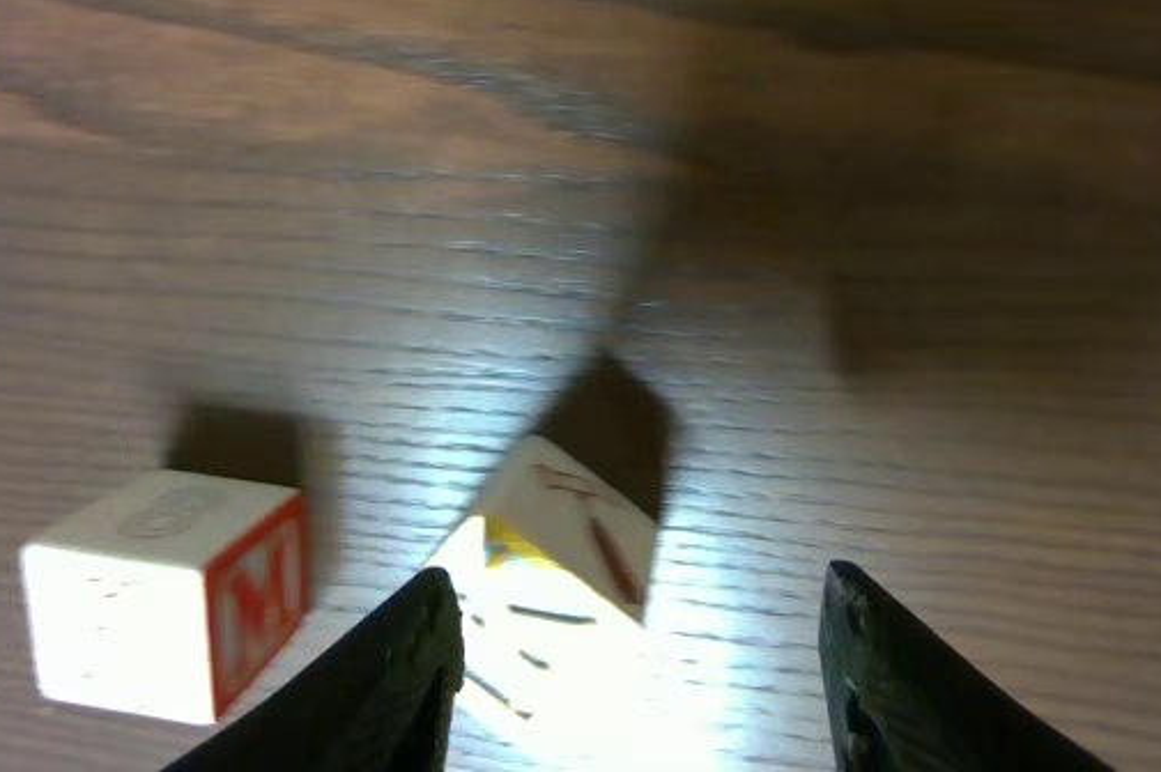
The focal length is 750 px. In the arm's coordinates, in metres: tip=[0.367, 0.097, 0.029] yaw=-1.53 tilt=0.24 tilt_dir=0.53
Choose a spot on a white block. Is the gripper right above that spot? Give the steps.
White block: pixel (164, 577)
Where the gripper would land: (644, 534)
Error right in the image ≈ -0.073 m
Error up in the image ≈ -0.004 m
Image right, in the arm's axes = (cos(yaw), sin(yaw)) = (cos(-1.53), sin(-1.53)) = (0.041, -0.999)
Image up, in the arm's axes = (-sin(yaw), cos(yaw)) = (0.999, 0.041)
Move = error right * image right + error up * image up = -0.073 * (0.041, -0.999) + (-0.004) * (0.999, 0.041) = (-0.007, 0.073) m
Target = tip + move = (0.367, 0.097) + (-0.007, 0.073) = (0.360, 0.170) m
Length of the move = sqrt((-0.007)^2 + 0.073^2) = 0.073 m
Lined up (within 0.02 m)? 0.073 >= 0.02, so no
